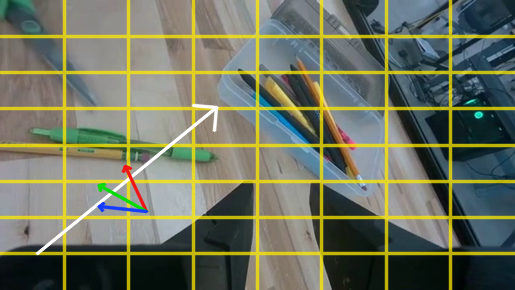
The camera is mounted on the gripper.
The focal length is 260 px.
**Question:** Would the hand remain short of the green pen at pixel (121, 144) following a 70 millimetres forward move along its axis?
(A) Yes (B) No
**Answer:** A

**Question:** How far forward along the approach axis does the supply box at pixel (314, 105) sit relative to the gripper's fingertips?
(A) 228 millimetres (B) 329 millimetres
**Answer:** A

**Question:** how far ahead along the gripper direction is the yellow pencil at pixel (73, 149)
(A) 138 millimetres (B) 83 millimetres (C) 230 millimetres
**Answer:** B

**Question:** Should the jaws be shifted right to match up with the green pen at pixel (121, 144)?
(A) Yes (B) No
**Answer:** B

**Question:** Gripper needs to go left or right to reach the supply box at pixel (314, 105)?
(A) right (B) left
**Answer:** A

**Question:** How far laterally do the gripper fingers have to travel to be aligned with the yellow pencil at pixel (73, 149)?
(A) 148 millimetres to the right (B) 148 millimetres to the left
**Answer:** B

